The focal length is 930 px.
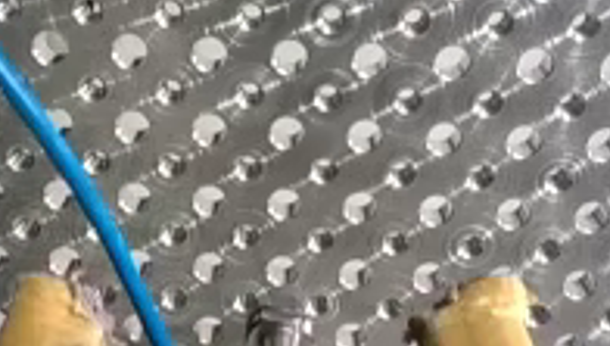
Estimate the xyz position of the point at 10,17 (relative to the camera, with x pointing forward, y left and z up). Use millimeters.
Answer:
(229, 73, 38)

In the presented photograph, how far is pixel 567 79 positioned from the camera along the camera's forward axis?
234 millimetres

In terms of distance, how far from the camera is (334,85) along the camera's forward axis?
235 mm

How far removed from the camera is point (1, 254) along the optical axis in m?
0.254

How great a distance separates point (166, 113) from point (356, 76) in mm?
49

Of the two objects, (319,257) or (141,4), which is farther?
(319,257)

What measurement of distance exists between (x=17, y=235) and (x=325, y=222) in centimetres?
8.4

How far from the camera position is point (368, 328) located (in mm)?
261

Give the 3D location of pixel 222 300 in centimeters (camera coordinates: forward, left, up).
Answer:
(25.8, 2.3, -3.5)

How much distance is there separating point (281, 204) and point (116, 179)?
0.145 ft

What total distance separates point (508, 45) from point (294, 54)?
52 millimetres

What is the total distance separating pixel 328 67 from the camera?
0.233 metres

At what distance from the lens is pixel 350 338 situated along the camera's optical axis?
0.265 m

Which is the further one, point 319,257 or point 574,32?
point 319,257

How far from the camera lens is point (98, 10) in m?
0.231

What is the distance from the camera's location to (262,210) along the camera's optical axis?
248 millimetres

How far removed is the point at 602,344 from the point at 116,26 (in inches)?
6.16

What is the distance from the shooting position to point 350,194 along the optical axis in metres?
0.246

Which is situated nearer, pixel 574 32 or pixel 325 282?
pixel 574 32

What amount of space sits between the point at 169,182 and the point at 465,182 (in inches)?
3.03

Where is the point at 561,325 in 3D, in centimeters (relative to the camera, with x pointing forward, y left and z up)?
(26.1, -7.0, -4.2)
